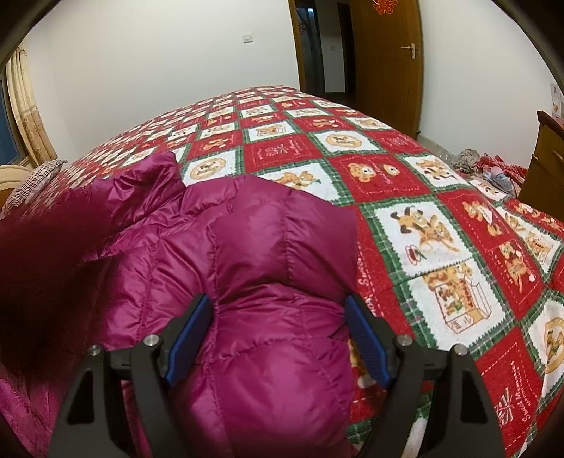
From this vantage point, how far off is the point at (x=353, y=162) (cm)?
Roughly 22.6 cm.
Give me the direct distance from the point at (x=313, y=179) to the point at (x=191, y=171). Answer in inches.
It comes to 6.5 in.
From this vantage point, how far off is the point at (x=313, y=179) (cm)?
I'd say 20.9 cm.
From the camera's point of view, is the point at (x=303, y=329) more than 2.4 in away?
yes
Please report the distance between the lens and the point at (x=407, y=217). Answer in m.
Approximately 0.158 m.
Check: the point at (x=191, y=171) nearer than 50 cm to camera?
yes
